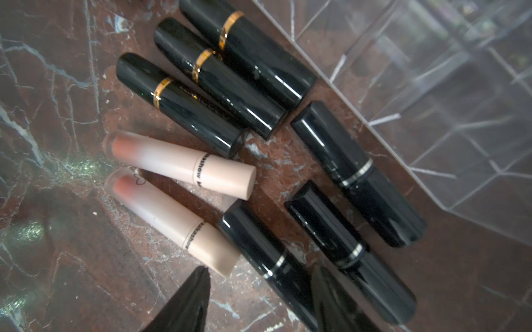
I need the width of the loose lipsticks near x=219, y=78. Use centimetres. The loose lipsticks near x=219, y=78: about 1.6 cm.
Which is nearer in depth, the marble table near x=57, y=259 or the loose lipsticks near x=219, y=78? I'd say the loose lipsticks.
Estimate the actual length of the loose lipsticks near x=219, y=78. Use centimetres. 7.9 cm or so.
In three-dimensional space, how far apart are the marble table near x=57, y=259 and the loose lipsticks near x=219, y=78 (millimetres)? Around 190 mm, point to point.
